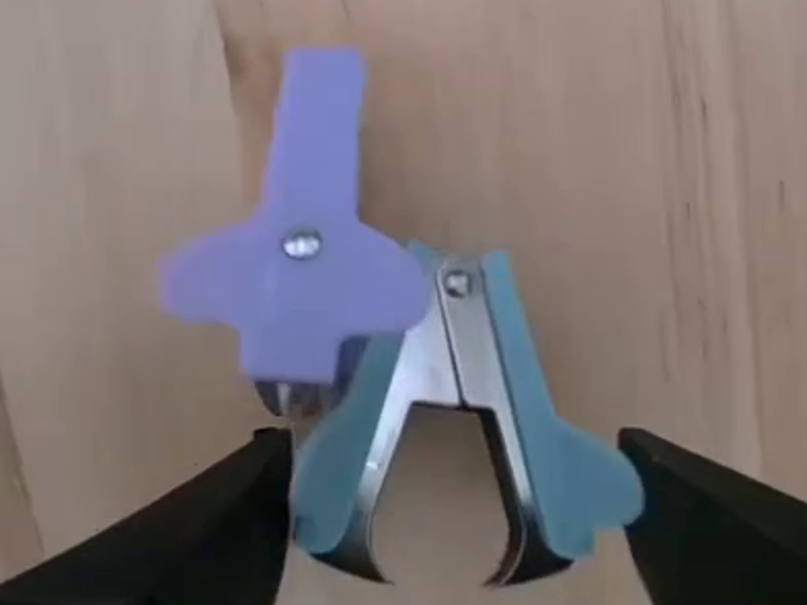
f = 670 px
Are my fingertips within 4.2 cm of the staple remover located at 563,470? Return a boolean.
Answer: true
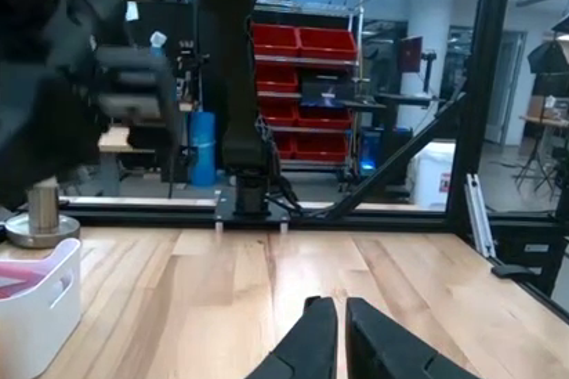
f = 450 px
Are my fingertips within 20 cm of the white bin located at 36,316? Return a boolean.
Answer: false
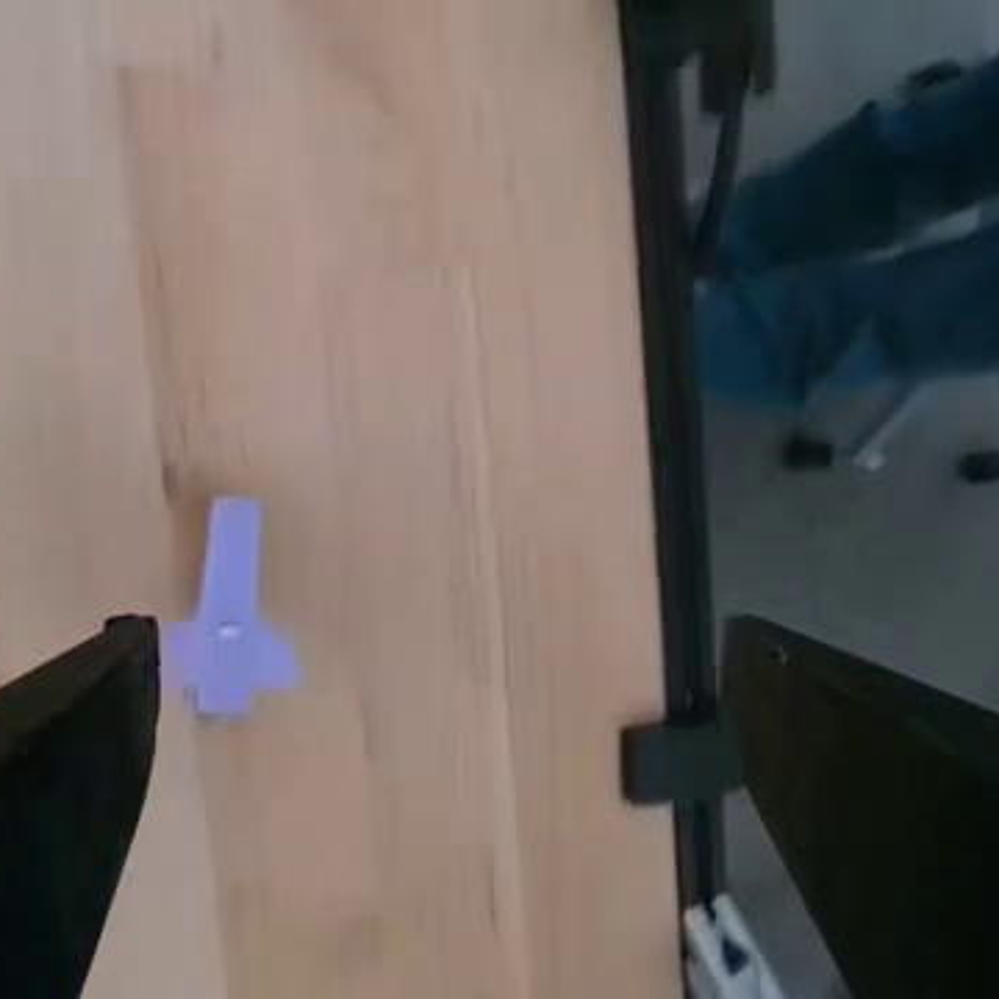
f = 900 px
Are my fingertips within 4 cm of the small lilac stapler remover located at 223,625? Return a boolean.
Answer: false
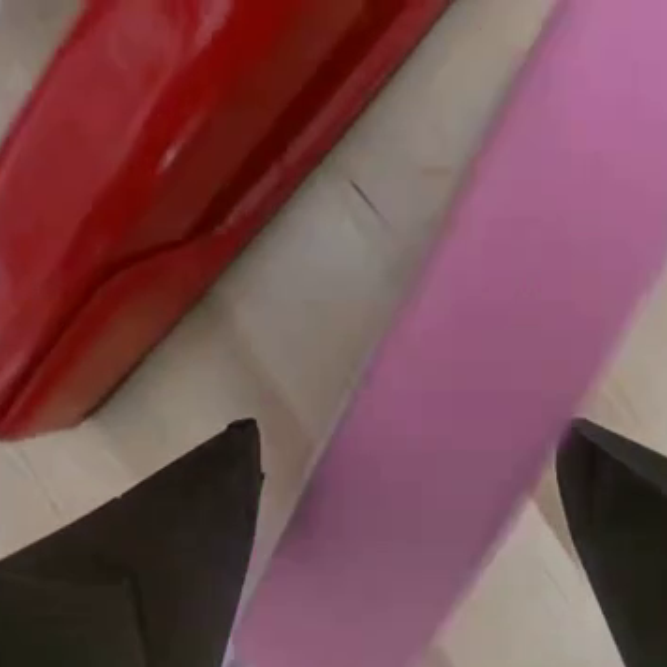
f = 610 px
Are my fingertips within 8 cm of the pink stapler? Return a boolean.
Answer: true
